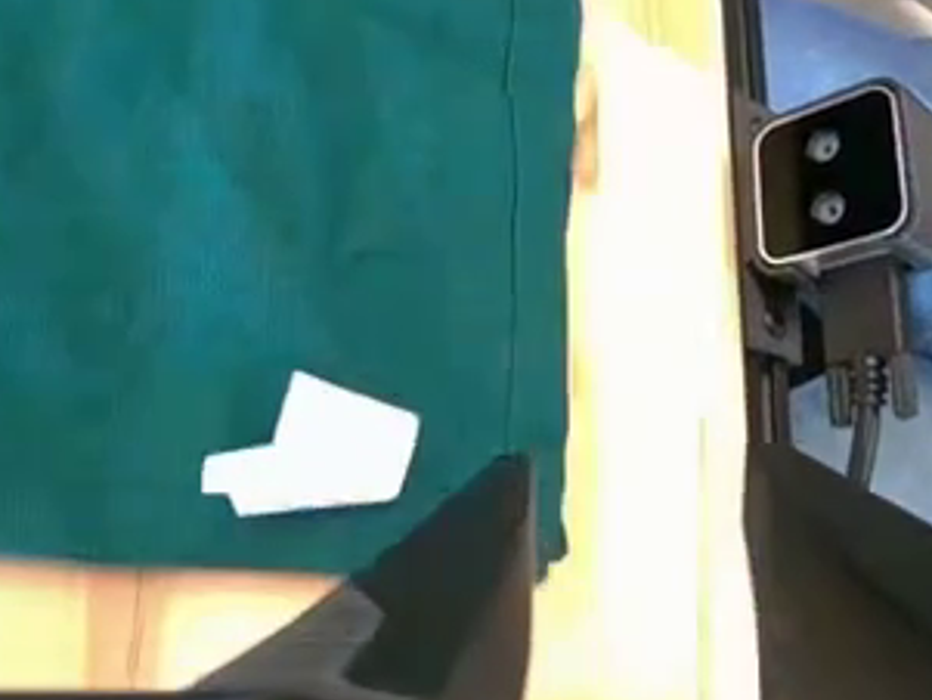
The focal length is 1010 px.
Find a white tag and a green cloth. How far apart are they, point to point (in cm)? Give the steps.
White tag: at (332, 463), depth: about 18.8 cm
Green cloth: at (69, 32), depth: about 17.3 cm
Difference in the image plane: about 8.8 cm
Depth difference = 18.8 - 17.3 = 1.5 cm
Straight-line distance = sqrt(difference in the image plane^2 + depth difference^2) = sqrt(8.8^2 + 1.5^2) = 8.9 cm
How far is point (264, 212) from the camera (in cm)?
19.1
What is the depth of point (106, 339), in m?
0.165
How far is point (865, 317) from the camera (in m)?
0.259
